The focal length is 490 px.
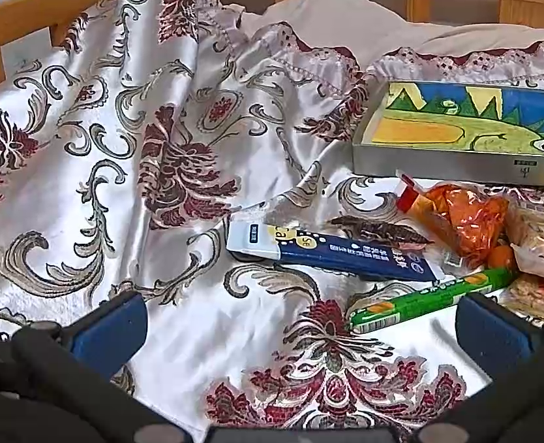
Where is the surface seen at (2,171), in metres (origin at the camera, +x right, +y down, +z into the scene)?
(-0.232, -0.038, 0.367)

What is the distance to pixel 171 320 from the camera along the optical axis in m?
0.32

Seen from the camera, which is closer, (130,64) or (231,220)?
(231,220)

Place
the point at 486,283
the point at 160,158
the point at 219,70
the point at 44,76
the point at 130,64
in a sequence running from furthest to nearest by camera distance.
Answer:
the point at 219,70 > the point at 130,64 > the point at 44,76 > the point at 160,158 > the point at 486,283

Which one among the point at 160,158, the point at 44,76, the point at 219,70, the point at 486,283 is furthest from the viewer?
the point at 219,70

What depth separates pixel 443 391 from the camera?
0.27 metres

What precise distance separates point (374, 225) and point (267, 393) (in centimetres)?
20.1

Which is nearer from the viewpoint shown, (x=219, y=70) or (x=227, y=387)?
(x=227, y=387)

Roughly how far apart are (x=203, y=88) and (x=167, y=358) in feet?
1.55

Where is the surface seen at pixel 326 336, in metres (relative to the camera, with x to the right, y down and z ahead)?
(0.035, 0.075, 0.306)

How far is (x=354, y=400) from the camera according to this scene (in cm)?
26.9

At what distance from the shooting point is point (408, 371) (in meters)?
0.28

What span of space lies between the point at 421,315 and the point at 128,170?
28.8 centimetres

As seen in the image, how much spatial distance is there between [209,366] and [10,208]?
0.18 metres

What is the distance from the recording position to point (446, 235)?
40.2cm

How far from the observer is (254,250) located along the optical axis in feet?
1.18

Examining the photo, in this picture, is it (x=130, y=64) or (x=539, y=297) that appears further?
(x=130, y=64)

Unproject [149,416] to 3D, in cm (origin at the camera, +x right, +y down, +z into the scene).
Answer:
(-1.9, 3.0, 6.8)

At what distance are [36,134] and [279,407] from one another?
0.35 metres

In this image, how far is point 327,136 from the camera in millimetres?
576

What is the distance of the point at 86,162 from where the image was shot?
394 millimetres

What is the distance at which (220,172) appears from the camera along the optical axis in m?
0.48

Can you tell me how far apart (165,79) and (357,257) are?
30.9 cm
